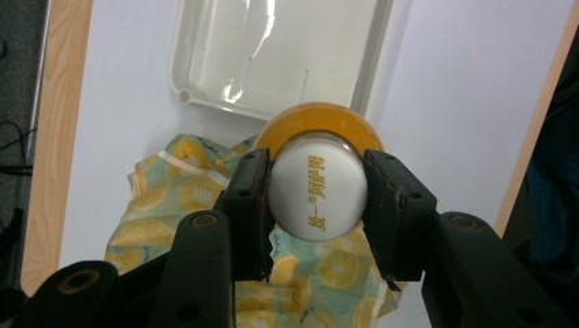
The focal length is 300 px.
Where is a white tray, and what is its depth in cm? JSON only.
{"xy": [268, 55], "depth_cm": 32.0}
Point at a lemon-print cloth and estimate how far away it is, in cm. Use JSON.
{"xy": [324, 290], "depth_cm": 29.3}
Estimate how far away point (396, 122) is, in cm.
31.2
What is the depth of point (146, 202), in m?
0.262
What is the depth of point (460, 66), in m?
0.295
